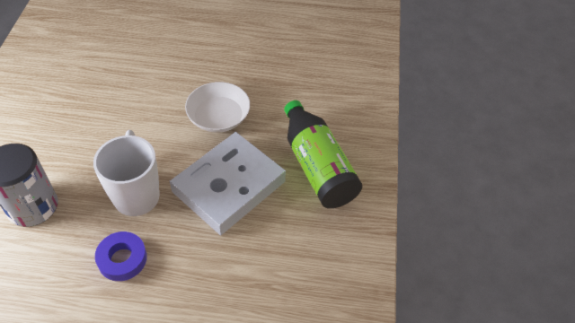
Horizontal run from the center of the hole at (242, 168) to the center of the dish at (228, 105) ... 138 mm
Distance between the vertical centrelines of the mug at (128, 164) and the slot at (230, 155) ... 153 mm
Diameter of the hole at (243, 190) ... 15 mm
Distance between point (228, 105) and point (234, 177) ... 168 mm
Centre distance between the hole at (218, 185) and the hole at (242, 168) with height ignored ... 46 mm
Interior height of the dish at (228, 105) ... 22 mm
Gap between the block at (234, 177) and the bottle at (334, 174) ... 26 mm
